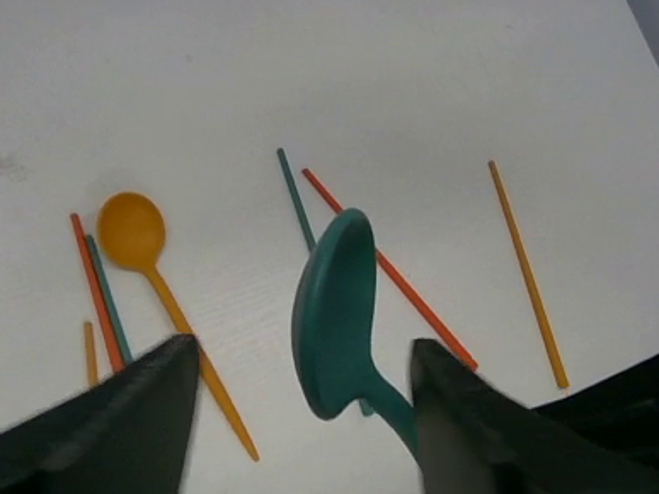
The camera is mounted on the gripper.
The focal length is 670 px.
How far is the orange spoon at (x=131, y=225) from me, looking through this camera? In centimetres, please. Number only. Answer: 38.6
What is the true 3D distance from the teal chopstick at (x=297, y=200) to the paler orange chopstick at (x=528, y=273)? In centimetres, please. Number only. Answer: 20.0
Say whether the paler orange chopstick at (x=528, y=273) sits closer to the lens than the teal chopstick at (x=297, y=200) does. Answer: No.
When you look at this picture and think about how far things are from the camera, which would you say is nearer, the point at (x=51, y=339) or the red-orange chopstick at (x=390, y=269)? Answer: point at (x=51, y=339)
